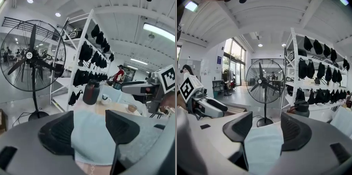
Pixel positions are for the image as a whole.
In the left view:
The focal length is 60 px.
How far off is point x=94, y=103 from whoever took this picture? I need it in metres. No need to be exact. 0.56 m
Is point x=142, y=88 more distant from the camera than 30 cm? Nope
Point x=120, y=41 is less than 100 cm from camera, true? Nope
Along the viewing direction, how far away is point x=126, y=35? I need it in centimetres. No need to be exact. 173 cm
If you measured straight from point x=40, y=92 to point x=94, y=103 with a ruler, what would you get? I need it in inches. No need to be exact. 52 in
